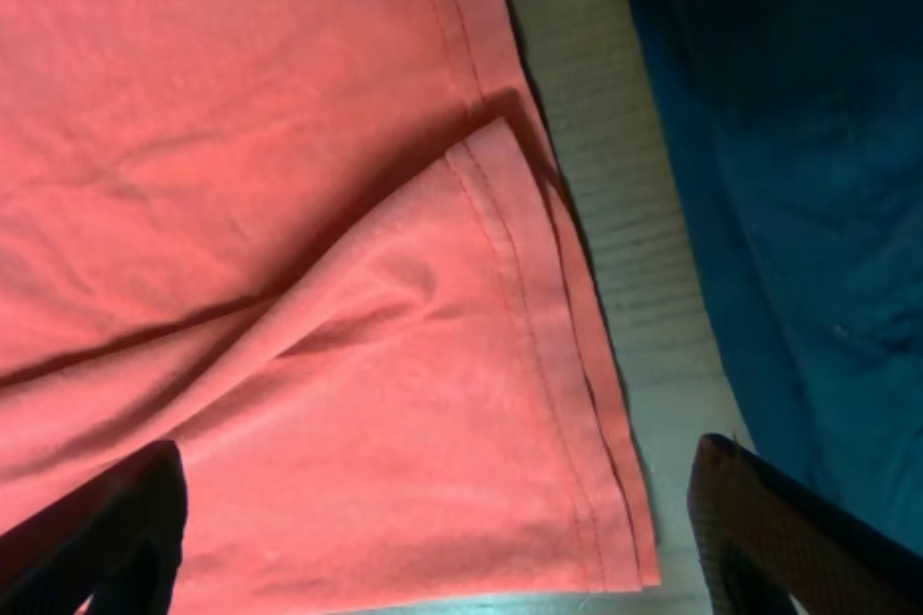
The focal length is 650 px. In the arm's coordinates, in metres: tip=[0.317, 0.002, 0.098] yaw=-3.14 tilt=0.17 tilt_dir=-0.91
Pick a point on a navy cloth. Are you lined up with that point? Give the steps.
Navy cloth: at (856, 26)
Spot straight below the gripper: (472, 266)
Error right in the image ≈ 0.085 m
Error up in the image ≈ 0.069 m
Image right, in the arm's axes = (cos(yaw), sin(yaw)) = (cos(-3.14), sin(-3.14)) = (-1.000, -0.002)
Image up, in the arm's axes = (-sin(yaw), cos(yaw)) = (0.002, -1.000)
Move = error right · image right + error up · image up = 0.085 · (-1.000, -0.002) + 0.069 · (0.002, -1.000) = (-0.085, -0.069) m
Target = tip + move = (0.317, 0.002) + (-0.085, -0.069) = (0.232, -0.067) m
Length of the move = √((-0.085)² + (-0.069)²) = 0.109 m
Lined up (within 0.02 m)? 0.109 ≥ 0.02, so no
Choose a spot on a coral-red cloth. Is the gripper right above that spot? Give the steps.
Coral-red cloth: at (189, 225)
Spot straight below the gripper: (472, 266)
Error right in the image ≈ -0.091 m
Error up in the image ≈ 0.010 m
Image right, in the arm's axes = (cos(yaw), sin(yaw)) = (cos(-3.14), sin(-3.14)) = (-1.000, -0.002)
Image up, in the arm's axes = (-sin(yaw), cos(yaw)) = (0.002, -1.000)
Move = error right · image right + error up · image up = -0.091 · (-1.000, -0.002) + 0.010 · (0.002, -1.000) = (0.091, -0.010) m
Target = tip + move = (0.317, 0.002) + (0.091, -0.010) = (0.408, -0.008) m
Length of the move = √(0.091² + (-0.010)²) = 0.092 m
Lined up (within 0.02 m)? 0.092 ≥ 0.02, so no
